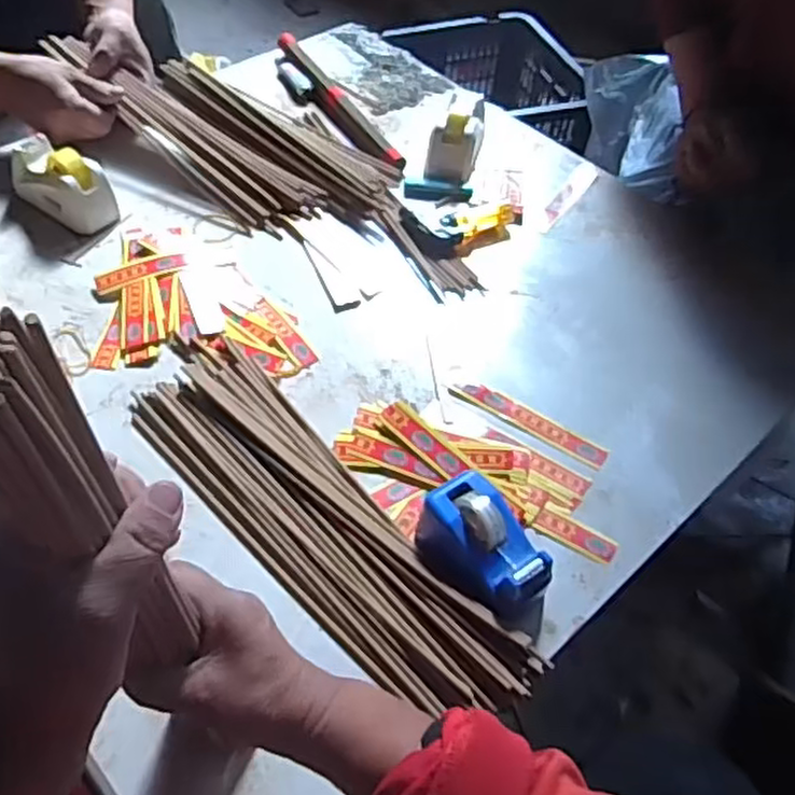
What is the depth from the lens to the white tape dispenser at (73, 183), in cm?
79.4
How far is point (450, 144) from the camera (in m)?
0.872
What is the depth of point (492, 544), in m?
0.534
